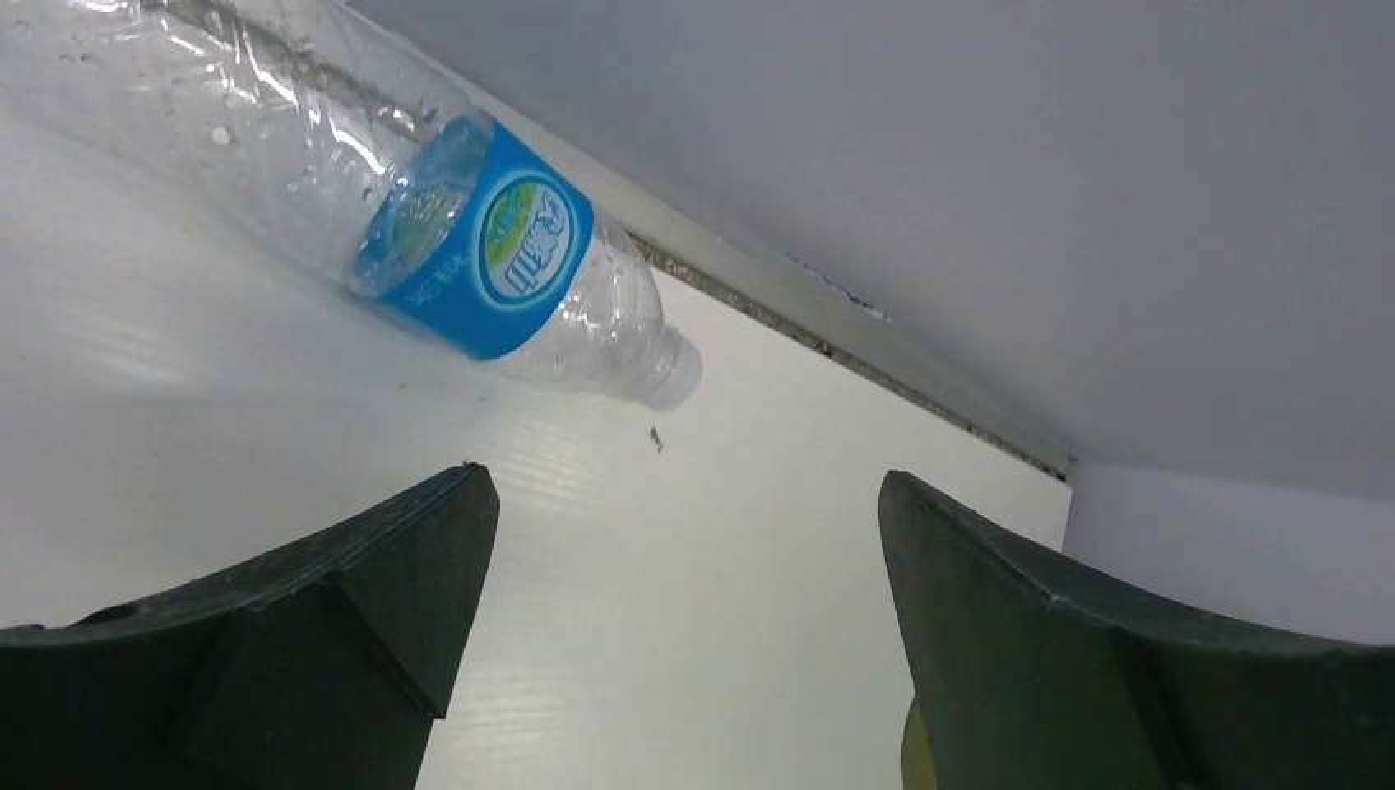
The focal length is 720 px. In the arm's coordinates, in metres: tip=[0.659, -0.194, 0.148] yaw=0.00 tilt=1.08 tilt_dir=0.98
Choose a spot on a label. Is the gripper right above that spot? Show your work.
Label: at (491, 242)
Going straight down, the gripper lands at: (417, 432)
Offset right in the image ~ -0.006 m (measured parallel to the ground, though from here the point appears right of the landing spot)
Offset up in the image ~ 0.056 m
Image right, in the arm's axes = (cos(yaw), sin(yaw)) = (cos(0.00), sin(0.00)) = (1.000, 0.000)
Image up, in the arm's axes = (-sin(yaw), cos(yaw)) = (0.000, 1.000)
Move = offset right * image right + offset up * image up = -0.006 * (1.000, 0.000) + 0.056 * (0.000, 1.000) = (-0.006, 0.056) m
Target = tip + move = (0.659, -0.194) + (-0.006, 0.056) = (0.653, -0.138) m
Distance to move = sqrt((-0.006)**2 + 0.056**2) = 0.056 m
Lined up (within 0.02 m)? 0.056 >= 0.02, so no
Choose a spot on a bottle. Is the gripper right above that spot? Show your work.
Bottle: at (259, 97)
Going straight down, the gripper lands at: (417, 432)
Offset right in the image ~ -0.045 m
Offset up in the image ~ 0.098 m
Image right, in the arm's axes = (cos(yaw), sin(yaw)) = (cos(0.00), sin(0.00)) = (1.000, 0.000)
Image up, in the arm's axes = (-sin(yaw), cos(yaw)) = (0.000, 1.000)
Move = offset right * image right + offset up * image up = -0.045 * (1.000, 0.000) + 0.098 * (0.000, 1.000) = (-0.045, 0.098) m
Target = tip + move = (0.659, -0.194) + (-0.045, 0.098) = (0.614, -0.096) m
Distance to move = sqrt((-0.045)**2 + 0.098**2) = 0.108 m
Lined up (within 0.02 m)? 0.108 >= 0.02, so no
